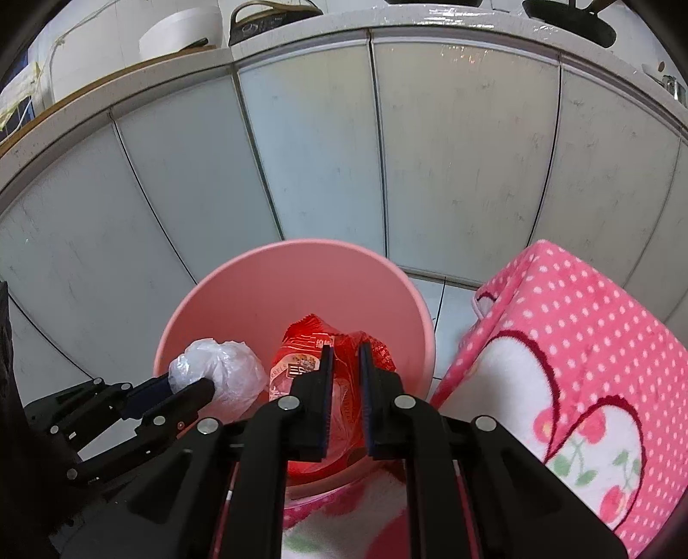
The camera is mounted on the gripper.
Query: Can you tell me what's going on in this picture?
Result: A black gripper reaches over a pink tub holding a red plastic package, with a crumpled whitish plastic bag by its rim, next to a pink patterned cloth and in front of pale panels.
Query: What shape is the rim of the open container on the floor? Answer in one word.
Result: Round
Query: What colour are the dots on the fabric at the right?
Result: White
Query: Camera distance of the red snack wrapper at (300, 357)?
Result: 4.9 in
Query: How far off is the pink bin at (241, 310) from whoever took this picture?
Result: 10.7 in
